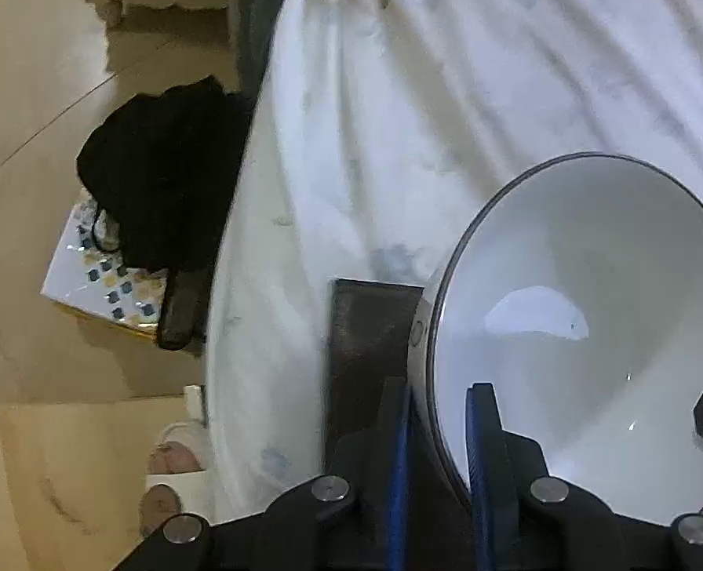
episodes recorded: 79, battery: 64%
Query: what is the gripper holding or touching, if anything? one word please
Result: bowl
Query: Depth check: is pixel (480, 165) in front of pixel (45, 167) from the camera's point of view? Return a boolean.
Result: True
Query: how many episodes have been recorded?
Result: 79 episodes have been recorded.
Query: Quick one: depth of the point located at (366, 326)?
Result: 23.0 centimetres
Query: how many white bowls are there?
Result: there's one white bowl.
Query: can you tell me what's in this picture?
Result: a black gripper is at the rim of a white bowl on a pale, wrinkled cloth, with a black cloth-like item on a patterned box off to the left.
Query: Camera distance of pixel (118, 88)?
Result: 71.1 centimetres
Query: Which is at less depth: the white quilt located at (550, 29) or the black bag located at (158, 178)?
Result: The white quilt
